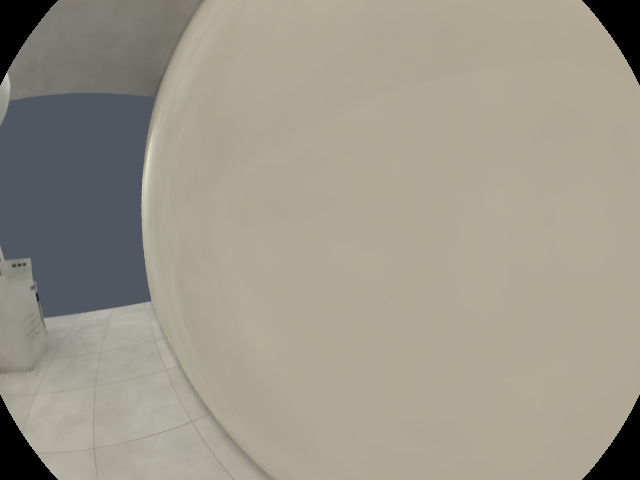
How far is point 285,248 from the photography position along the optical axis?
0.545 feet

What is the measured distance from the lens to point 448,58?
7.2cm

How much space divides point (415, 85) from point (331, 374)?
20.4cm

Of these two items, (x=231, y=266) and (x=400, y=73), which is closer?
(x=400, y=73)

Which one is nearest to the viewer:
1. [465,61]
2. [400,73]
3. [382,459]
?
[465,61]

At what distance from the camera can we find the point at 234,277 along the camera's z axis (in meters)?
0.23

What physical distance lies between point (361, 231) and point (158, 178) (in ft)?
3.11

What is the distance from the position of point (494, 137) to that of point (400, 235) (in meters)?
0.07

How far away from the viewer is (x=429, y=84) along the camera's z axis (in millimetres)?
83

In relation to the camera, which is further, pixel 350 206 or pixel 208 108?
pixel 208 108

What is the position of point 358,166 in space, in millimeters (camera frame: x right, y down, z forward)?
(22, -43, 118)

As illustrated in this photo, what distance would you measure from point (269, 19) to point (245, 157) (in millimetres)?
208

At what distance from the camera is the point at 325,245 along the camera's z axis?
140 mm

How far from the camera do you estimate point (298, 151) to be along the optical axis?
0.489 ft

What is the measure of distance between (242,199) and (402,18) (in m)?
0.21

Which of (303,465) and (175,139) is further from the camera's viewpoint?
(175,139)

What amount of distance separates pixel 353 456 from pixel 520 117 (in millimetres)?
296

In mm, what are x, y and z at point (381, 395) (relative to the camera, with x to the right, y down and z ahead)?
(43, 108, 117)

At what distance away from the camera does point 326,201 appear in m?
0.14

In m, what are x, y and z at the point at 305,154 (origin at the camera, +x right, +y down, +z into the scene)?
(-0.010, -0.061, 0.145)

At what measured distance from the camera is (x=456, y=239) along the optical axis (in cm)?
8.7

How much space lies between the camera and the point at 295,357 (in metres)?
0.17

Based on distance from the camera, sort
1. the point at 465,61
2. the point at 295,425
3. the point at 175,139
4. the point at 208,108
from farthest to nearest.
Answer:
the point at 175,139 > the point at 208,108 > the point at 295,425 > the point at 465,61
